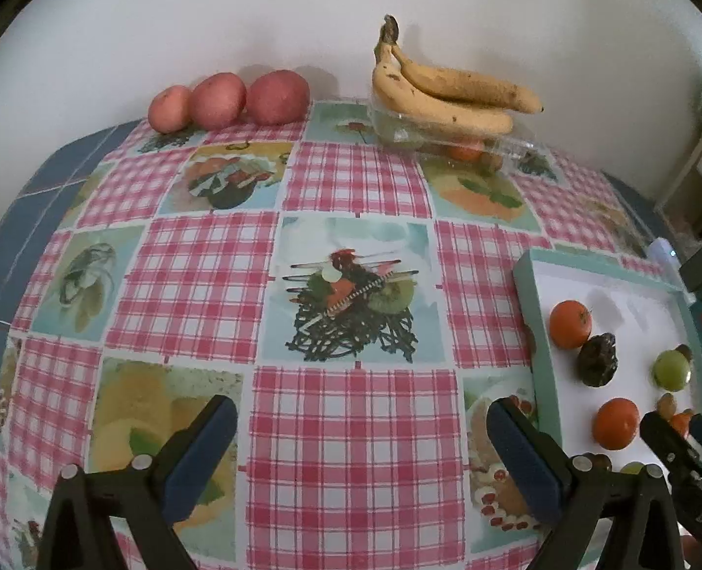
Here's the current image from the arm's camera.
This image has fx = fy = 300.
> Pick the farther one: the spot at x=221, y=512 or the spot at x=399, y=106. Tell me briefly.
the spot at x=399, y=106
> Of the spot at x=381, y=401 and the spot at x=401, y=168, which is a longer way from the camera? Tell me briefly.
That's the spot at x=401, y=168.
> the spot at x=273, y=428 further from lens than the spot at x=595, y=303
No
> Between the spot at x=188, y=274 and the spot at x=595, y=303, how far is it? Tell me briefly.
Looks like 341 mm.
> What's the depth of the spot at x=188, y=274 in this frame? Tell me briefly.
Close to 197 mm.
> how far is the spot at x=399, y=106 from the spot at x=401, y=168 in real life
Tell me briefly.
About 63 mm, straight-line.
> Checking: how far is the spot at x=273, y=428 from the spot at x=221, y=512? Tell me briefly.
Estimated: 60 mm.
